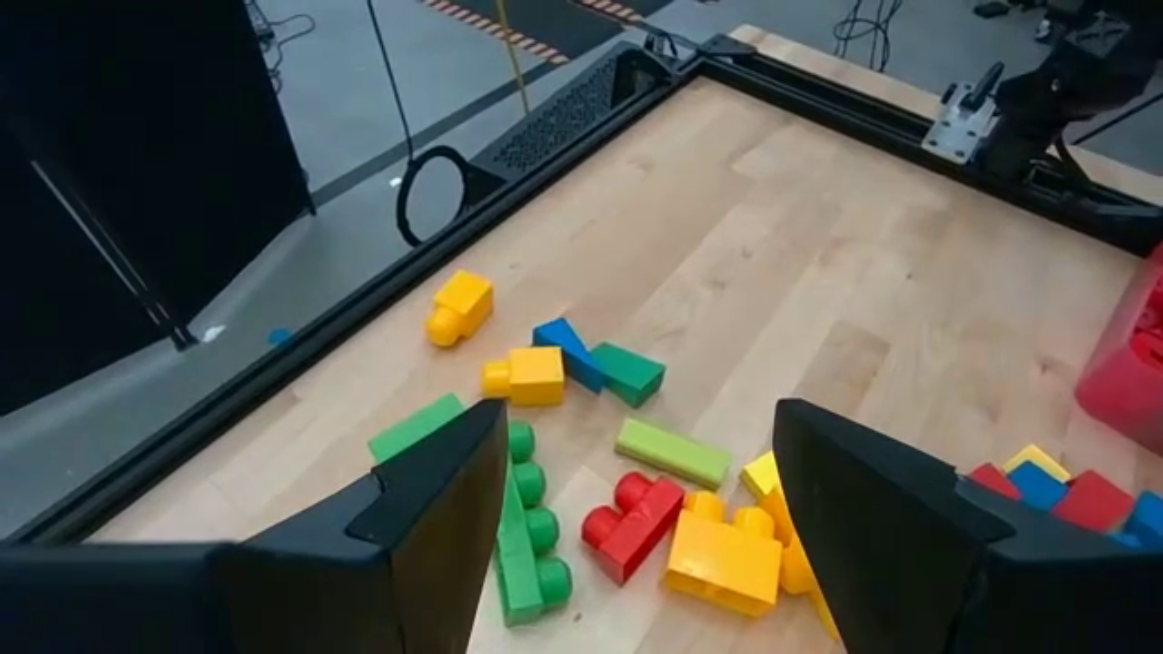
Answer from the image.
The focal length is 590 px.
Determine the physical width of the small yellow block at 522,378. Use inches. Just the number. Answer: 1.5
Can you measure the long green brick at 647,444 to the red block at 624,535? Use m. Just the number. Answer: 0.074
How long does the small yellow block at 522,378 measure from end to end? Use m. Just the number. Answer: 0.058
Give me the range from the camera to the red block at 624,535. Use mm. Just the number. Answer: 349
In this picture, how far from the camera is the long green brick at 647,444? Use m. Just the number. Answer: 0.405
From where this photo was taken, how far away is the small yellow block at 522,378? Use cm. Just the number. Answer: 41.3
